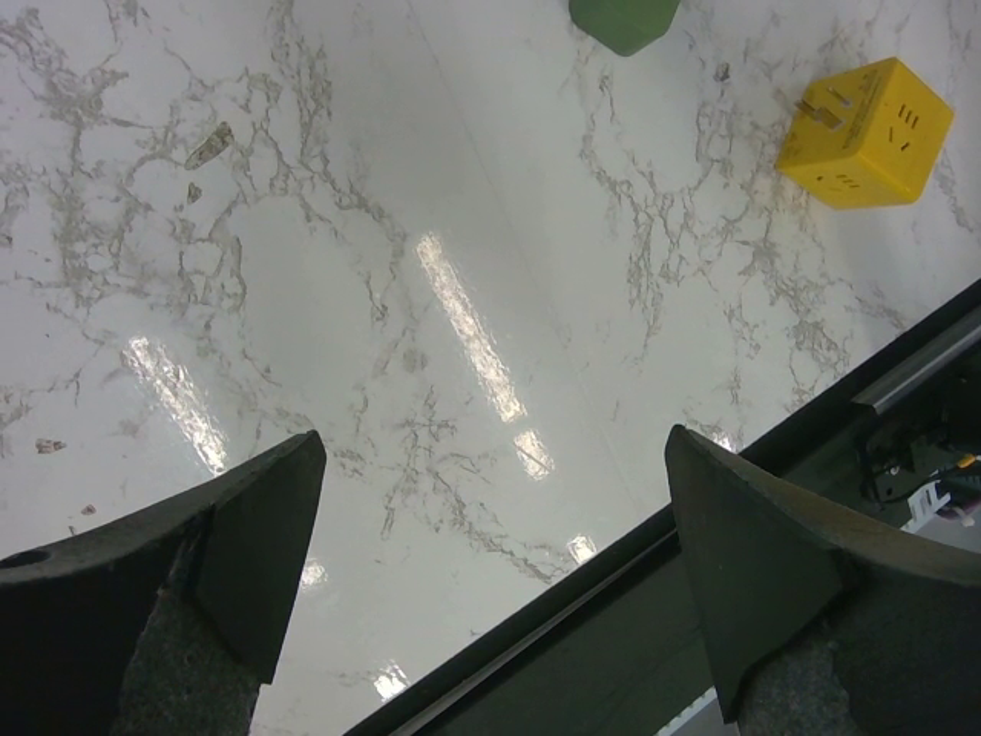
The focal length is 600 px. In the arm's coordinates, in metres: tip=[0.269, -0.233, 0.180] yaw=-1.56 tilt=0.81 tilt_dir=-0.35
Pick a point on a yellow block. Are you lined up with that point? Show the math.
Yellow block: at (863, 144)
Spot straight below the gripper: (381, 365)
Offset right in the image ≈ 0.251 m
Offset up in the image ≈ 0.114 m
Image right, in the arm's axes = (cos(yaw), sin(yaw)) = (cos(-1.56), sin(-1.56)) = (0.011, -1.000)
Image up, in the arm's axes = (-sin(yaw), cos(yaw)) = (1.000, 0.011)
Move = offset right · image right + offset up · image up = 0.251 · (0.011, -1.000) + 0.114 · (1.000, 0.011) = (0.117, -0.250) m
New position = tip + move = (0.269, -0.233) + (0.117, -0.250) = (0.386, -0.483) m
Distance to move = √(0.117² + (-0.250)²) = 0.276 m
Lined up (within 0.02 m)? 0.276 ≥ 0.02, so no
